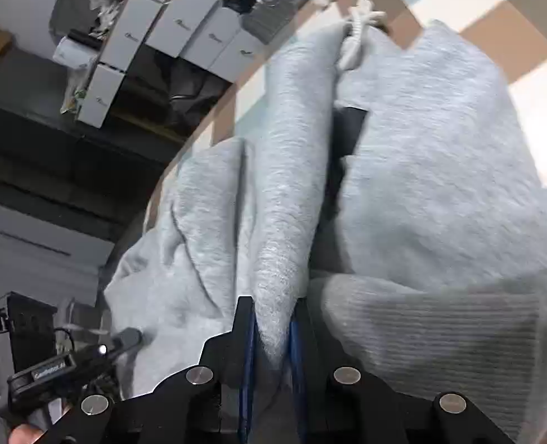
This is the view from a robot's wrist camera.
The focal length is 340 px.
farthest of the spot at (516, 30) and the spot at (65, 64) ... spot at (65, 64)
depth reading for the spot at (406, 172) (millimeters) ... 133
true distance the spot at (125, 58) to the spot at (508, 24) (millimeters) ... 1472
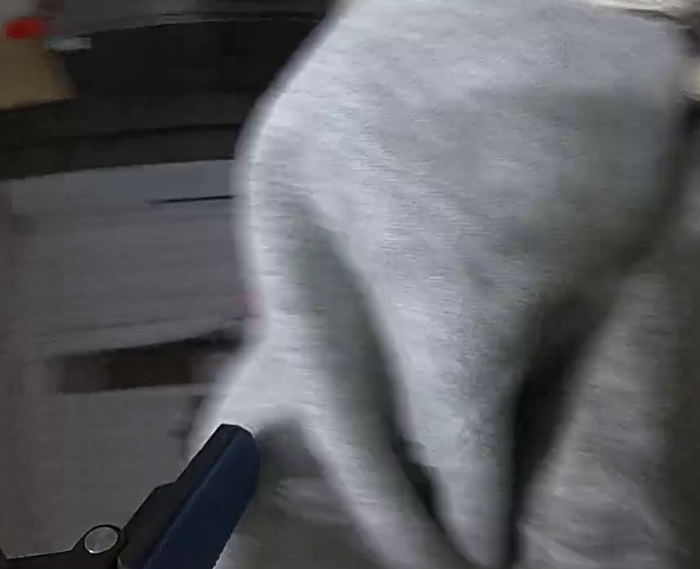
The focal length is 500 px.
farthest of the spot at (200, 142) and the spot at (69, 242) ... spot at (69, 242)
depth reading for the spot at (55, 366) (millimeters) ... 2856
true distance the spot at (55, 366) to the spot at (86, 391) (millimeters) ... 268
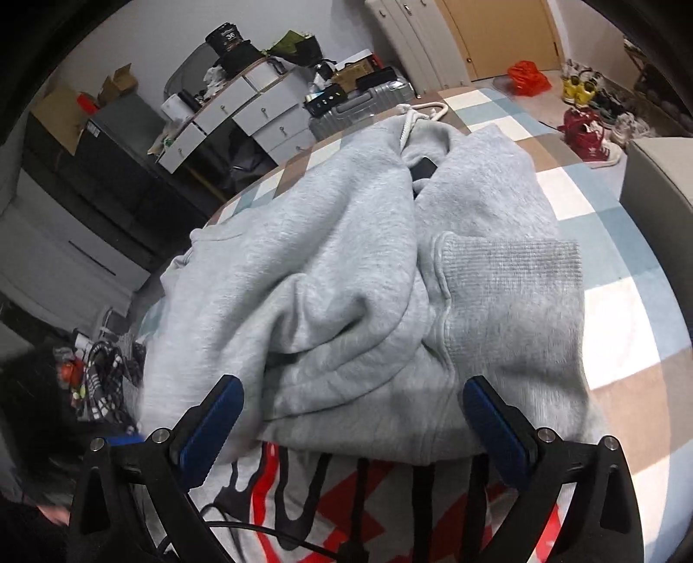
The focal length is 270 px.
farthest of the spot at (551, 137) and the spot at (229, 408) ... spot at (551, 137)
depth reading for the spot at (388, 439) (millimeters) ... 120
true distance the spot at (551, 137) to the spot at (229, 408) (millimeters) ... 336
